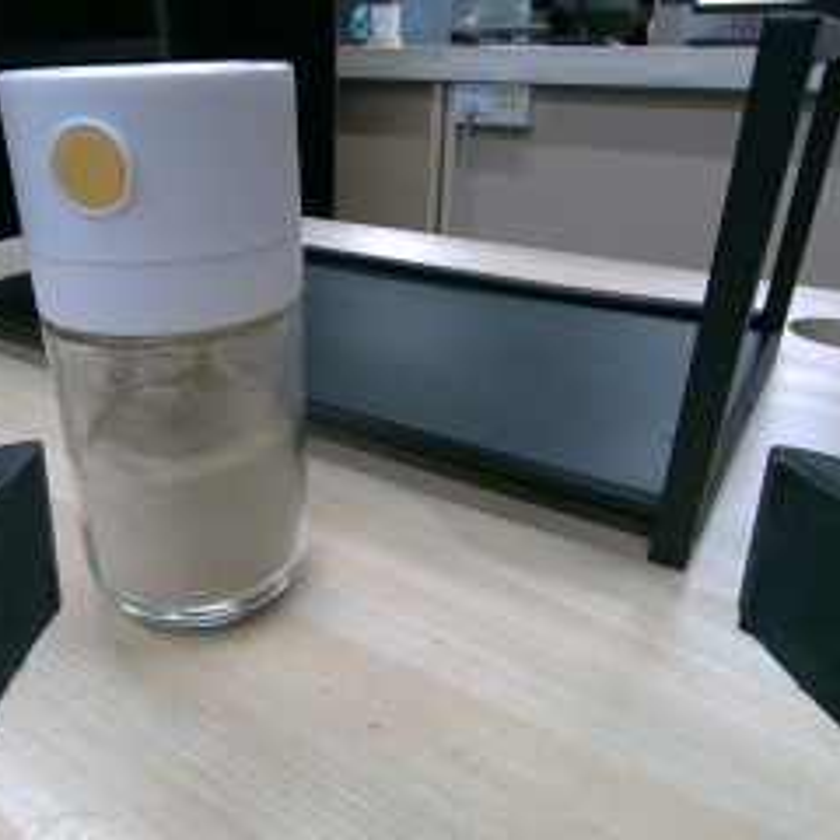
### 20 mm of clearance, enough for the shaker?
no

